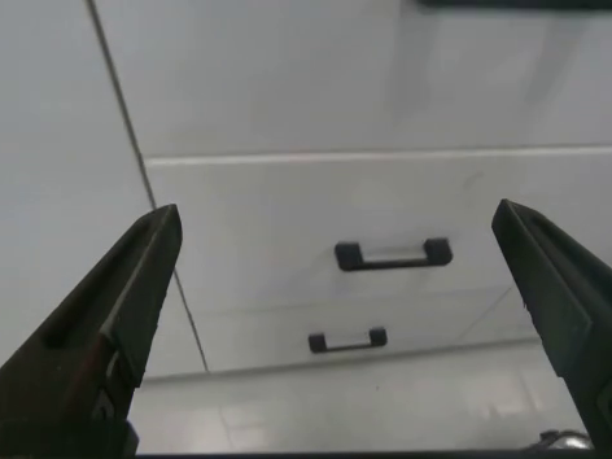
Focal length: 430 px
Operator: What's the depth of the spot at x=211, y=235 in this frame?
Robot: 0.316 m
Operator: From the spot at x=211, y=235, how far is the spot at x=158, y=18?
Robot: 0.165 m
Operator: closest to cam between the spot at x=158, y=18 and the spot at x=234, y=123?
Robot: the spot at x=158, y=18
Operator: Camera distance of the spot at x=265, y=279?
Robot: 0.384 m
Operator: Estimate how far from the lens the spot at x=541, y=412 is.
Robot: 0.680 m
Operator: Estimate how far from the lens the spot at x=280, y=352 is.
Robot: 0.552 m
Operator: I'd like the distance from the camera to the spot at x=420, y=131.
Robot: 0.262 m
